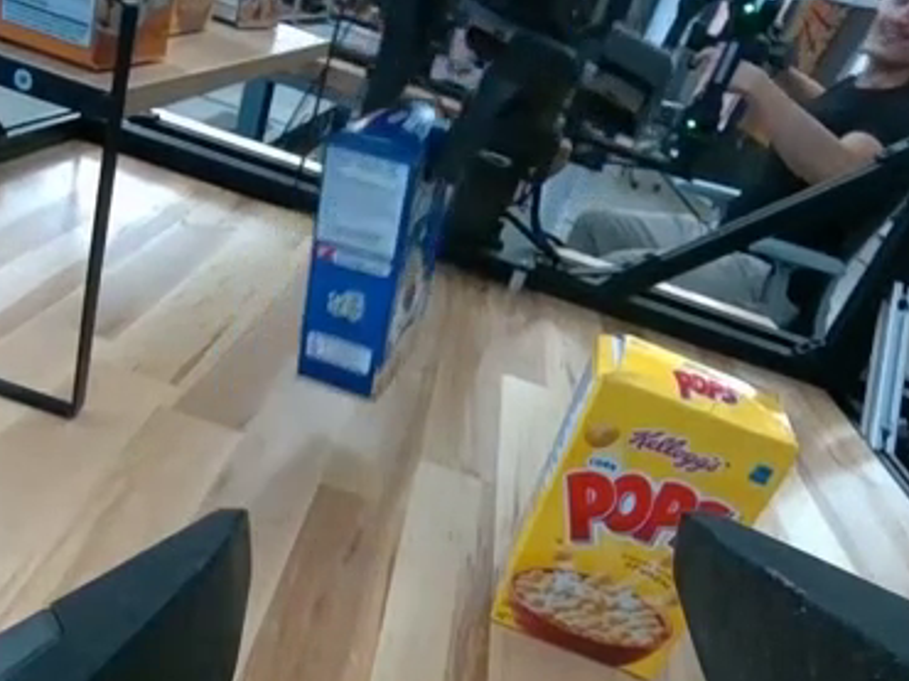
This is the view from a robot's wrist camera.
Along the tool axis, the orange box at (55, 13) sits beyond the tool tip by 23.6 cm.
To bring the tool in line with the orange box at (55, 13), nudge it left.
